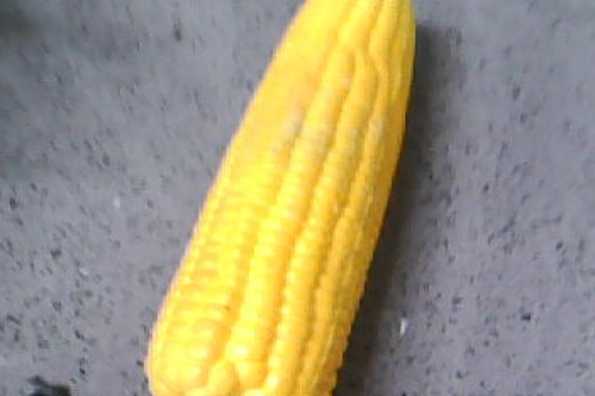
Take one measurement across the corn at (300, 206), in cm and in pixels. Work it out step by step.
Actual size ≈ 4.6 cm
Endpoints: (216, 181), (378, 229)
Apparent size = √((378 − 216)² + (229 − 181)²) = 169 px
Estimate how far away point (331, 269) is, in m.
0.210
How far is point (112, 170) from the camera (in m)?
0.283
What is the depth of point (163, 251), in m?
0.265
